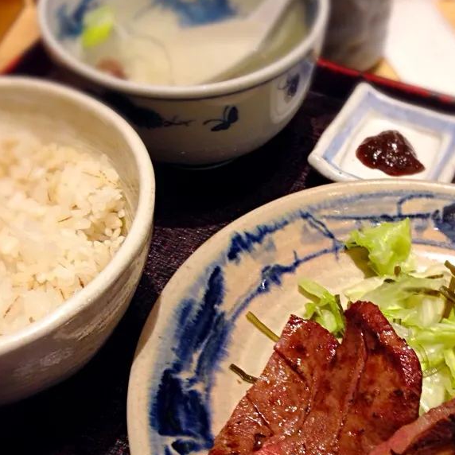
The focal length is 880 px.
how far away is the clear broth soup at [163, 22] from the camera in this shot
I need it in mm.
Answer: 445 millimeters
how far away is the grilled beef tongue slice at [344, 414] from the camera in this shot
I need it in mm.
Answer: 321 millimeters
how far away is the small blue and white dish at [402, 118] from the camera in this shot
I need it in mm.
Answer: 423 millimeters
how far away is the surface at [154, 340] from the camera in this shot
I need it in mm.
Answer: 327 millimeters
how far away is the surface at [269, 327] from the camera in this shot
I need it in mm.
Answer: 355 millimeters
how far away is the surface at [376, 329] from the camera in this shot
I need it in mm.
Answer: 326 millimeters
